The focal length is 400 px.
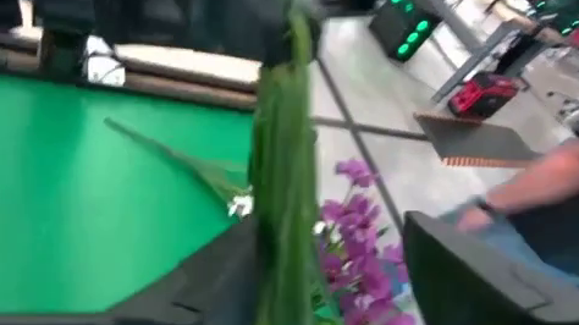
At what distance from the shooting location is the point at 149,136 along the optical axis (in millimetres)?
613

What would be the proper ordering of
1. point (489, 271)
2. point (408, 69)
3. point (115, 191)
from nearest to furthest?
point (489, 271) → point (115, 191) → point (408, 69)

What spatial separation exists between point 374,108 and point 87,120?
8.152 ft

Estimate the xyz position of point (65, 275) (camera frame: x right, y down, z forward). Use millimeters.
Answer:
(-247, 125, 431)

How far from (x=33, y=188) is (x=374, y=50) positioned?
343.1 centimetres

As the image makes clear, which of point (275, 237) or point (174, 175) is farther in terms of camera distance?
point (174, 175)

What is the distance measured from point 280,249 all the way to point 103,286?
1.398 ft

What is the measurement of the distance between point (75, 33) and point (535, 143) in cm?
420.6

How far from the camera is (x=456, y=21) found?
10.754 feet

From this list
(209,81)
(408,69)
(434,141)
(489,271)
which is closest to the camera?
(489,271)

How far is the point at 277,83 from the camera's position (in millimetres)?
94

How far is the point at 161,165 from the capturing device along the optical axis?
1.932ft

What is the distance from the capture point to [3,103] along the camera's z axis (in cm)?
53.3

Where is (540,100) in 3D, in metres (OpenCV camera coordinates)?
(2.610, -0.641, 4.077)

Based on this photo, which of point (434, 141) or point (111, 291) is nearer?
point (111, 291)

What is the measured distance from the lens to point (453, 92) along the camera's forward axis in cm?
346.3

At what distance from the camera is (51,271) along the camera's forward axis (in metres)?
0.43

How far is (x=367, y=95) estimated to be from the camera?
9.663ft

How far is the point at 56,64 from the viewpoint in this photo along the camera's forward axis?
0.59 meters

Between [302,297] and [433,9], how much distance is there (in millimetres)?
3645

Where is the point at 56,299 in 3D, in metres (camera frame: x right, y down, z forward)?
(-0.245, 0.145, 0.411)

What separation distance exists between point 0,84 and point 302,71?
0.62m

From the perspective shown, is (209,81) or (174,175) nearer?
(174,175)
